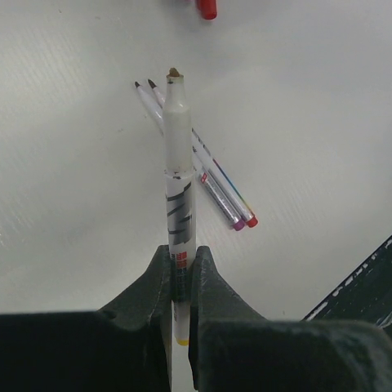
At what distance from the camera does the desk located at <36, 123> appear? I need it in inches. 7.8 in
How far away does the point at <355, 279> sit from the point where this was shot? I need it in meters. 0.308 m
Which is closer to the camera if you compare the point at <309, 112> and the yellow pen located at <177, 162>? the yellow pen located at <177, 162>
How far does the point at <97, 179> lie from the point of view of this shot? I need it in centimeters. 21.3 cm
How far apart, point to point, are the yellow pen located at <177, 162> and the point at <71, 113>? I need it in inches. 5.6 in
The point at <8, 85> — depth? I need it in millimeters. 193 mm
